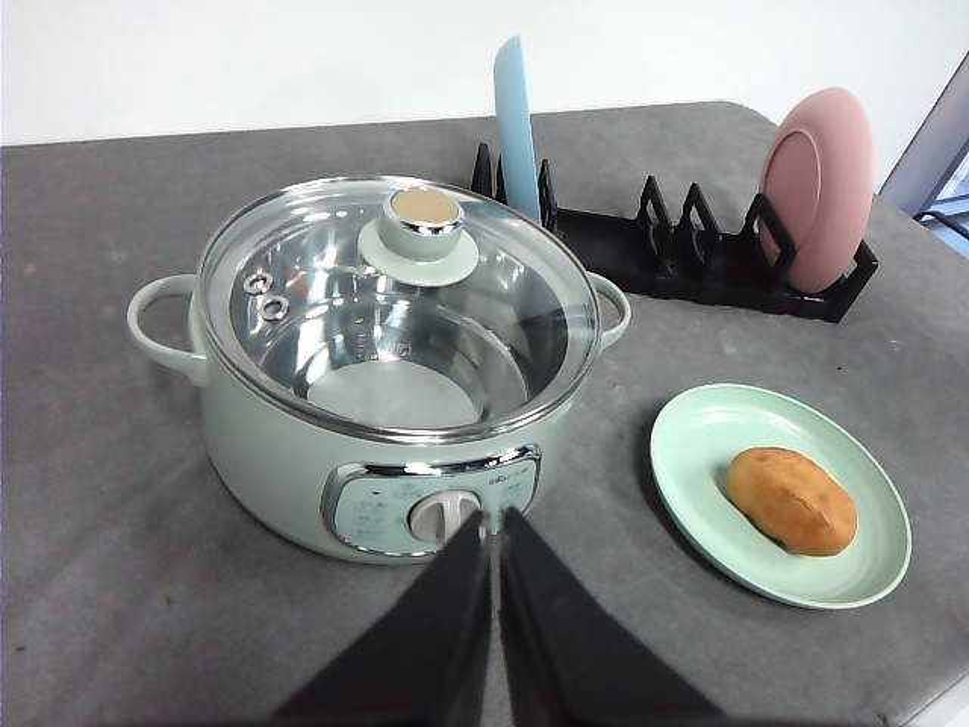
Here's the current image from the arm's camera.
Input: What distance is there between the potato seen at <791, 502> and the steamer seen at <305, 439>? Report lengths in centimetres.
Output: Roughly 33.9 cm.
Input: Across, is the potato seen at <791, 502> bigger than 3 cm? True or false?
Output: True.
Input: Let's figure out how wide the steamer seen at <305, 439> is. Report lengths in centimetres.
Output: Roughly 27.2 cm.
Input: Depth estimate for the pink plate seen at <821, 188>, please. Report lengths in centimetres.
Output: Roughly 64.2 cm.
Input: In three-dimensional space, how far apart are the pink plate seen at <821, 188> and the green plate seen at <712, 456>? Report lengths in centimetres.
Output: Roughly 27.9 cm.
